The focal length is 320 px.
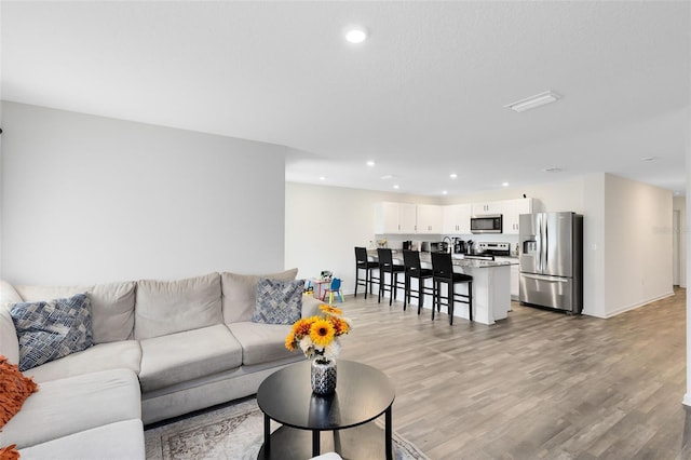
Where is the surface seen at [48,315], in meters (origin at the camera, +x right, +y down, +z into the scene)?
(-2.12, 0.61, 2.27)

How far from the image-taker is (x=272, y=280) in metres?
3.38

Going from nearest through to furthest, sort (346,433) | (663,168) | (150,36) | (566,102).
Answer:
1. (150,36)
2. (346,433)
3. (566,102)
4. (663,168)

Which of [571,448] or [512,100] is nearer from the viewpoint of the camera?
[571,448]

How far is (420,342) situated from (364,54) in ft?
10.8

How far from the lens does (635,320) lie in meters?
5.05

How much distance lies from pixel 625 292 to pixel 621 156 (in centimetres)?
290

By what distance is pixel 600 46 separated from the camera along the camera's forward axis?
1771 mm

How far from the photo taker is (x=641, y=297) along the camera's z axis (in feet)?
19.9

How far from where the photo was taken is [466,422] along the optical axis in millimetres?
2293

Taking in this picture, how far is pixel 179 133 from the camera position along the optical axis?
328 centimetres

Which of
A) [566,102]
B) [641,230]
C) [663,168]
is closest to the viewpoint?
[566,102]

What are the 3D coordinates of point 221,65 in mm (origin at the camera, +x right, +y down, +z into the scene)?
(-796, -1060, 2051)

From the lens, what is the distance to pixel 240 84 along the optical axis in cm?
232

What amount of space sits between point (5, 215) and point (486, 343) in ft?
16.2

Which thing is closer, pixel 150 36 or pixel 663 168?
pixel 150 36

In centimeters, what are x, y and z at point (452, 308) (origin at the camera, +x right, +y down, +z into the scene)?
(160, 117, 475)

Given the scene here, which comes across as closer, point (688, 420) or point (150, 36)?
point (150, 36)

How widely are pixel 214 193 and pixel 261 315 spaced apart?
1413mm

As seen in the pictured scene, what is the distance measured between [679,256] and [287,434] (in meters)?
10.7

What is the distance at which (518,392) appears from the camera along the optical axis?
2.73 m

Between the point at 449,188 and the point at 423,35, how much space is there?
579 cm

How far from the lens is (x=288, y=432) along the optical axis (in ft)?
6.78
